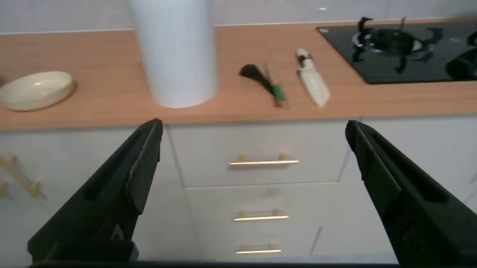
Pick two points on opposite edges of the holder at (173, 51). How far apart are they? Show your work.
Actual size: about 12.8 cm
Opposite edges: (142, 55), (215, 47)
Apparent size = sqrt((215 - 142)^2 + (55 - 47)^2) = 73 px
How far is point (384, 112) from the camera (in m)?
0.455
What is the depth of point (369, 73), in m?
0.560
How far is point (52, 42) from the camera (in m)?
0.759
